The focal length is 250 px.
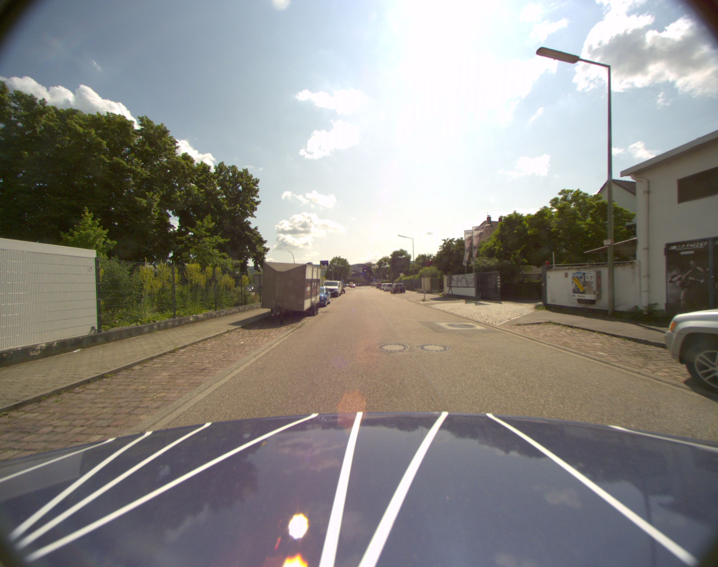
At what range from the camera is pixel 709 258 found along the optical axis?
612 centimetres

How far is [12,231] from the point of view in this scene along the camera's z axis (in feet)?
40.8

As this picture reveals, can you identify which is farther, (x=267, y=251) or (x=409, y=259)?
(x=409, y=259)

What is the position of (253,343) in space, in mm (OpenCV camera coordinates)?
(-3238, 1728, 7604)

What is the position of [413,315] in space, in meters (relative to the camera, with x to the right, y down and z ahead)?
(2.78, 1.50, 13.10)

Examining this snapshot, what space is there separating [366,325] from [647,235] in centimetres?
912

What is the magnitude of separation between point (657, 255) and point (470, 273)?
49.7 ft

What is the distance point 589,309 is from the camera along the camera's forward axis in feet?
31.0

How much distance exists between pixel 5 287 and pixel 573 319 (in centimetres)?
1585

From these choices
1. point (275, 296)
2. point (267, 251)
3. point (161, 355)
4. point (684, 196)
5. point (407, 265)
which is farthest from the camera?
point (407, 265)

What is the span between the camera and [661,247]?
280 inches

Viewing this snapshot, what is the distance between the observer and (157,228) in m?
18.8

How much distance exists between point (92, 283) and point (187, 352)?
146 inches

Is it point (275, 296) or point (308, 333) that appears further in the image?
point (275, 296)

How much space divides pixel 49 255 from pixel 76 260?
1.99 feet

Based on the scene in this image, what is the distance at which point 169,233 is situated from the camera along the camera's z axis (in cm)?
2232

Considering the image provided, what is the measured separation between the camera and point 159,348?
21.6 feet

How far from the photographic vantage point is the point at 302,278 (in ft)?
36.9

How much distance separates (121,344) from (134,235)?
12149mm

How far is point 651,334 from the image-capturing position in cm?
654

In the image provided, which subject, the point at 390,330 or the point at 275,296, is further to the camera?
the point at 275,296

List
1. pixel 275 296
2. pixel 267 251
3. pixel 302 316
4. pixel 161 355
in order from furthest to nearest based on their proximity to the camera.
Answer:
1. pixel 267 251
2. pixel 302 316
3. pixel 275 296
4. pixel 161 355

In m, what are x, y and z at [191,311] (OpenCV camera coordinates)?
(-7.47, 1.13, 11.16)
